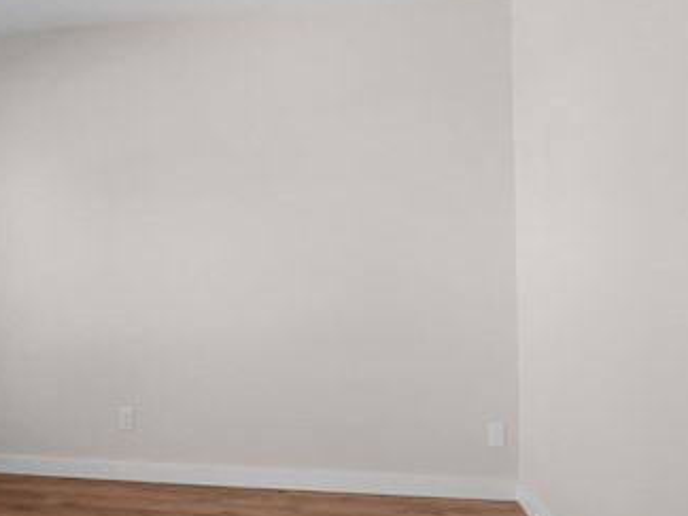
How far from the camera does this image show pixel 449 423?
3.35m

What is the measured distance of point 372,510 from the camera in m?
3.13

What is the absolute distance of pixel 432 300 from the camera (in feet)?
11.0

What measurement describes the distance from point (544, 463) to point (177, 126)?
2.37 meters

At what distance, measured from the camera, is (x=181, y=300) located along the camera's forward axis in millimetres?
3298

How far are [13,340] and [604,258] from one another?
114 inches

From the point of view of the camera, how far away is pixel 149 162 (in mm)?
3284

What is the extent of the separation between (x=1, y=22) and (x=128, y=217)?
1257 mm

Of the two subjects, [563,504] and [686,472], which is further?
[563,504]

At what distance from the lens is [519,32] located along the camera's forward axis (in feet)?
10.5

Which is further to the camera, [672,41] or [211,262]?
[211,262]

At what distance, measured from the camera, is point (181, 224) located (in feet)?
10.8

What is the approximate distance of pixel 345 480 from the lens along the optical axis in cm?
334

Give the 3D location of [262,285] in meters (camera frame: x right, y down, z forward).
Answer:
(-0.45, 0.14, 3.31)

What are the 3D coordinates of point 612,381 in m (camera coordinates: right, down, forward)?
(0.82, 0.39, 2.26)

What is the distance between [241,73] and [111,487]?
90.9 inches

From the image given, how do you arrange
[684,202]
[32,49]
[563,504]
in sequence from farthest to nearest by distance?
[32,49]
[563,504]
[684,202]

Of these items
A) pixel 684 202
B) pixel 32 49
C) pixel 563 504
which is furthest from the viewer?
pixel 32 49

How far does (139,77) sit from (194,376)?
5.43ft

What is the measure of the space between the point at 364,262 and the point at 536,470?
121 cm

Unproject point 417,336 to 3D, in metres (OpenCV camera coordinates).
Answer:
(0.33, 0.39, 3.34)

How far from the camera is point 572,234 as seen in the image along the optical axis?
2595mm

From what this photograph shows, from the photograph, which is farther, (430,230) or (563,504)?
(430,230)
